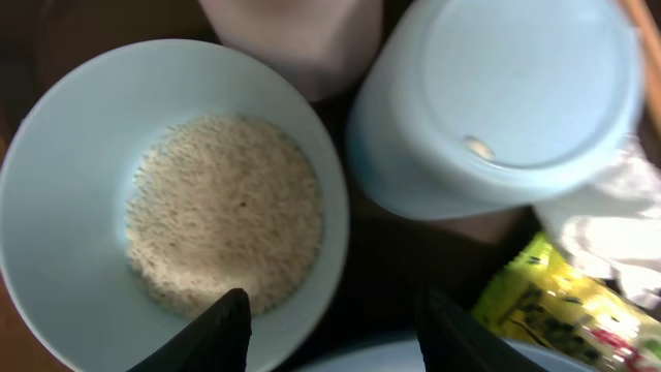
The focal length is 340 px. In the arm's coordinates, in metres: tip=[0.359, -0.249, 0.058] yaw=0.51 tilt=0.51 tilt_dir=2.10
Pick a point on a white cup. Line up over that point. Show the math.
White cup: at (294, 41)
Going straight down, the gripper lands at: (330, 290)
Error right in the image ≈ -0.012 m
Error up in the image ≈ 0.080 m
Image right, in the arm's axes = (cos(yaw), sin(yaw)) = (cos(0.51), sin(0.51)) = (0.873, 0.488)
Image up, in the arm's axes = (-sin(yaw), cos(yaw)) = (-0.488, 0.873)
Move = error right · image right + error up · image up = -0.012 · (0.873, 0.488) + 0.080 · (-0.488, 0.873) = (-0.050, 0.064) m
Target = tip + move = (0.359, -0.249) + (-0.050, 0.064) = (0.309, -0.185) m
Length of the move = √((-0.050)² + 0.064²) = 0.081 m
Lined up to begin with (within 0.02 m)? 0.081 ≥ 0.02, so no
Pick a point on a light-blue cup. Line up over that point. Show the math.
Light-blue cup: at (496, 94)
Going straight down, the gripper lands at: (330, 290)
Error right in the image ≈ 0.035 m
Error up in the image ≈ 0.053 m
Image right, in the arm's axes = (cos(yaw), sin(yaw)) = (cos(0.51), sin(0.51)) = (0.873, 0.488)
Image up, in the arm's axes = (-sin(yaw), cos(yaw)) = (-0.488, 0.873)
Move = error right · image right + error up · image up = 0.035 · (0.873, 0.488) + 0.053 · (-0.488, 0.873) = (0.005, 0.063) m
Target = tip + move = (0.359, -0.249) + (0.005, 0.063) = (0.364, -0.186) m
Length of the move = √(0.005² + 0.063²) = 0.063 m
Lined up to begin with (within 0.02 m)? 0.063 ≥ 0.02, so no
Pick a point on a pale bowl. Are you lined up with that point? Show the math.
Pale bowl: at (62, 155)
Going straight down, the gripper lands at: (330, 290)
Error right in the image ≈ -0.095 m
Error up in the image ≈ 0.045 m
Image right, in the arm's axes = (cos(yaw), sin(yaw)) = (cos(0.51), sin(0.51)) = (0.873, 0.488)
Image up, in the arm's axes = (-sin(yaw), cos(yaw)) = (-0.488, 0.873)
Move = error right · image right + error up · image up = -0.095 · (0.873, 0.488) + 0.045 · (-0.488, 0.873) = (-0.105, -0.007) m
Target = tip + move = (0.359, -0.249) + (-0.105, -0.007) = (0.254, -0.256) m
Length of the move = √((-0.105)² + (-0.007)²) = 0.105 m
Lined up (within 0.02 m)? 0.105 ≥ 0.02, so no
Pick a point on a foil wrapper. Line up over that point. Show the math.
Foil wrapper: at (547, 300)
Going straight down, the gripper lands at: (330, 290)
Error right in the image ≈ 0.094 m
Error up in the image ≈ -0.011 m
Image right, in the arm's axes = (cos(yaw), sin(yaw)) = (cos(0.51), sin(0.51)) = (0.873, 0.488)
Image up, in the arm's axes = (-sin(yaw), cos(yaw)) = (-0.488, 0.873)
Move = error right · image right + error up · image up = 0.094 · (0.873, 0.488) + (-0.011) · (-0.488, 0.873) = (0.087, 0.036) m
Target = tip + move = (0.359, -0.249) + (0.087, 0.036) = (0.446, -0.213) m
Length of the move = √(0.087² + 0.036²) = 0.094 m
Lined up to begin with (within 0.02 m)? 0.094 ≥ 0.02, so no
